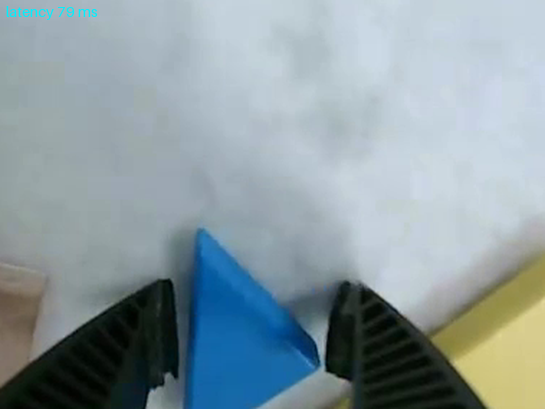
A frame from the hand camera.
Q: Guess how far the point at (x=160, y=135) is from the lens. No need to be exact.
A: 11 cm.
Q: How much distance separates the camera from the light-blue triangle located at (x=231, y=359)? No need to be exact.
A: 12 cm.
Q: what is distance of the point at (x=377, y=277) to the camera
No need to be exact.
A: 12 cm.
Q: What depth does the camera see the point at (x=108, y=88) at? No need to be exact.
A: 10 cm.
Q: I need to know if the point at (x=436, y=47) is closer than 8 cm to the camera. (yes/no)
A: No.
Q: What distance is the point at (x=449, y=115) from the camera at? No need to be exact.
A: 11 cm.
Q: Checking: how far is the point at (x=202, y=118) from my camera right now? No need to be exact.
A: 10 cm.
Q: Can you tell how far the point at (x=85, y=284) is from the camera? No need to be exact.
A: 12 cm.
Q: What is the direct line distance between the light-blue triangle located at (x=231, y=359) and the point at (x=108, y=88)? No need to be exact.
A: 5 cm.
